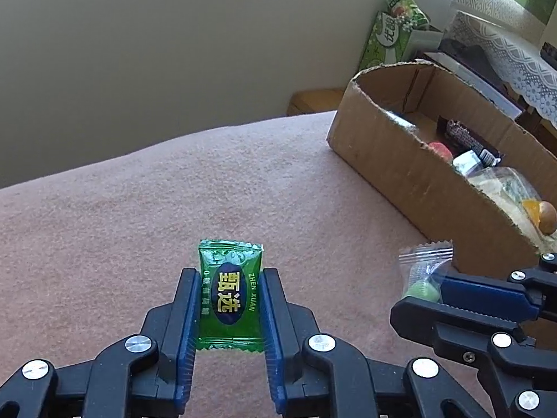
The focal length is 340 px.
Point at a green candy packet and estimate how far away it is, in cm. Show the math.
Location: (228, 264)
Edges: (229, 349), (231, 241)
Size in pixels = sqrt((231 - 229)^2 + (349 - 241)^2) = 108 px
Real size: about 3.8 cm
Depth = focal length * real size / size in pixels = 340 * 3.8 / 108 = 12.0 cm
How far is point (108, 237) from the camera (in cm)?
18.8
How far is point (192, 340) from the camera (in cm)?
8.9
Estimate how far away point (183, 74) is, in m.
0.632
